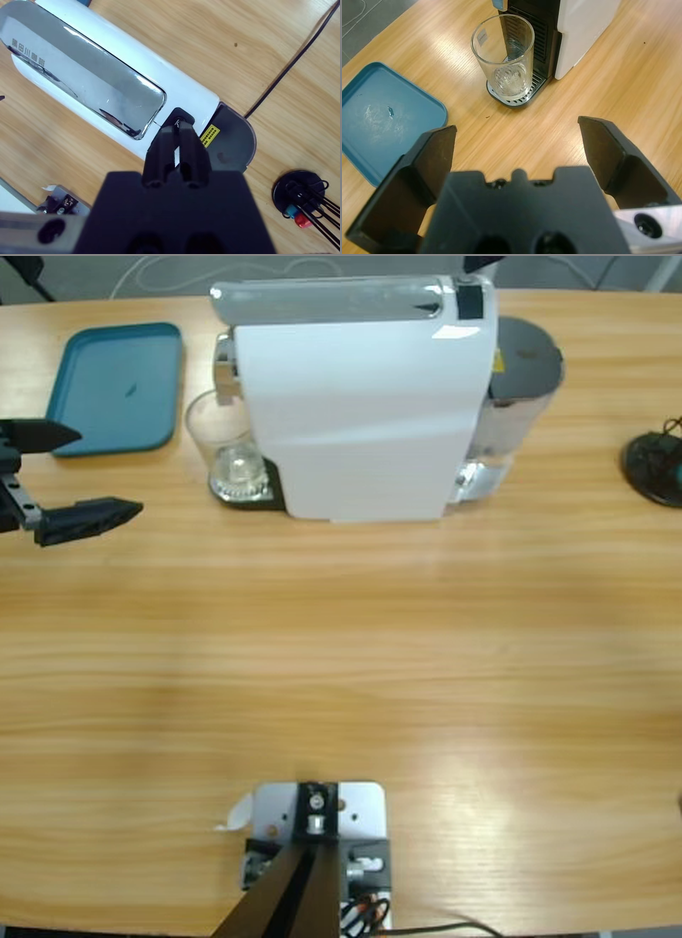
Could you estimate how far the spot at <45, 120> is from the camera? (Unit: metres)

0.386 meters

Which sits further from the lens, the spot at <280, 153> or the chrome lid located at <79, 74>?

The spot at <280, 153>

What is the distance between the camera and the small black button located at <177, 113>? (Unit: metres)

0.131 meters

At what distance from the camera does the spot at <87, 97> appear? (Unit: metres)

0.138 meters

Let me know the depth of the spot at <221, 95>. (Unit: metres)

0.335 meters

